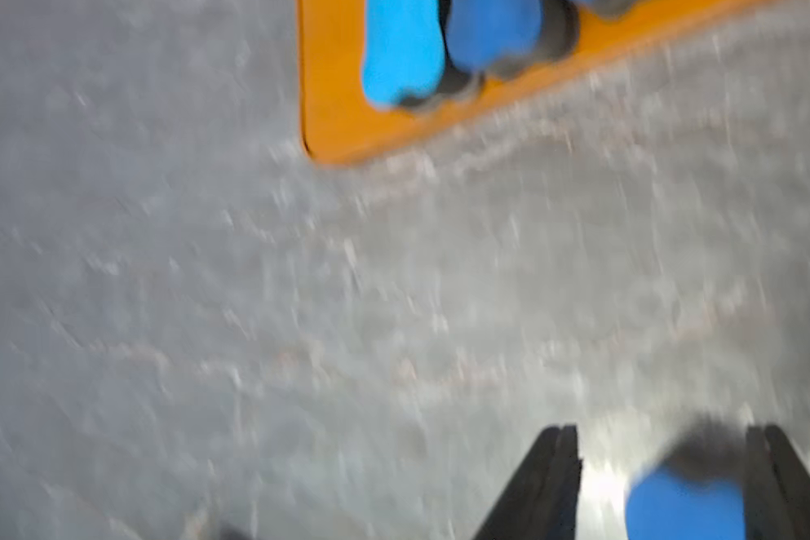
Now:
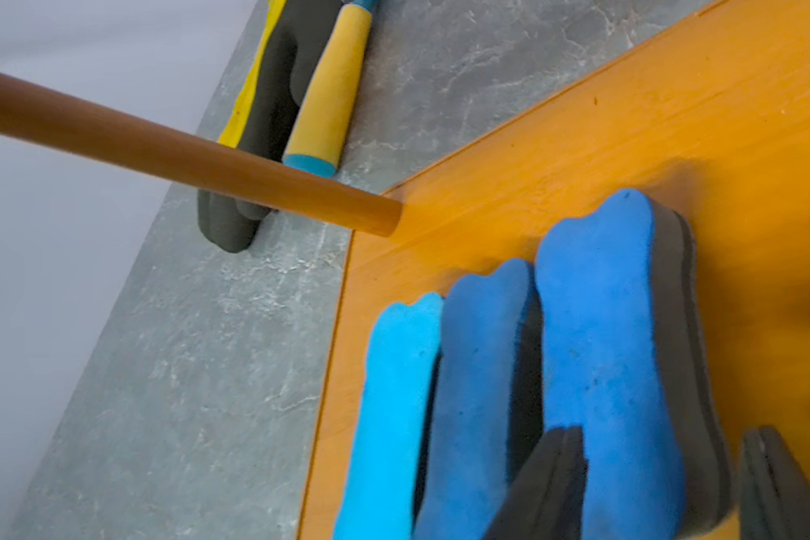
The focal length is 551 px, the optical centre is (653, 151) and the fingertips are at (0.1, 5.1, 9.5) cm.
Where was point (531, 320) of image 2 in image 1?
out of view
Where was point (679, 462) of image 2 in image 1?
out of view
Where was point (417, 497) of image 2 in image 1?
[443, 16]
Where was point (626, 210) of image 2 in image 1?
out of view
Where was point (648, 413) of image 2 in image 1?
out of view
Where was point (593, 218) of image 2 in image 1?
out of view
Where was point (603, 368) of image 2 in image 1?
out of view
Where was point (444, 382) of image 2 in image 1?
out of view
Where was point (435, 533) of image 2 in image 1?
[469, 26]
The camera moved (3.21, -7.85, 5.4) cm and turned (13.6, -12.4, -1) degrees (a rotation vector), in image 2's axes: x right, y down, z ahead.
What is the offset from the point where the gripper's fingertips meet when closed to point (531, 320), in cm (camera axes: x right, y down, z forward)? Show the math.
Same point in image 1: out of view, so can't triangulate
Depth by eye: about 13.6 cm
Right of the camera: about -3.0 cm
Down from the camera: about 3.9 cm
From the fingertips = (right, down, depth) - fingertips = (-3.0, 3.9, 13.6) - (0.1, 5.1, 9.5) = (-3.1, -1.2, 4.1) cm
If I closed now, would that point be between the fingertips? no
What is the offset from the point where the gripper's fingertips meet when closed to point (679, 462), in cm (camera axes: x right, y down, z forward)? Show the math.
Same point in image 1: out of view, so can't triangulate
Depth by eye: about 10.3 cm
Right of the camera: about 0.5 cm
Down from the camera: about 5.4 cm
From the fingertips = (right, down, depth) - fingertips = (0.5, 5.4, 10.3) - (0.1, 5.1, 9.5) = (0.4, 0.3, 0.8) cm
If I closed now, would that point be between the fingertips? maybe
